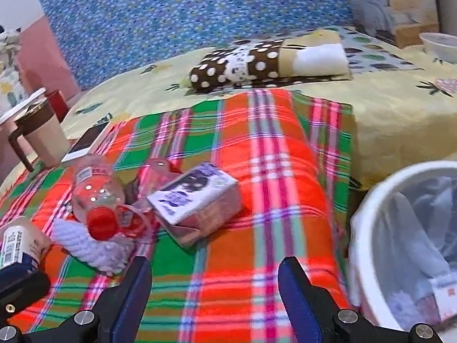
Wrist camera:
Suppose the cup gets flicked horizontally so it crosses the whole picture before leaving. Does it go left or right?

right

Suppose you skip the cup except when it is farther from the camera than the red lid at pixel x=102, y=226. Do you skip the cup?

no

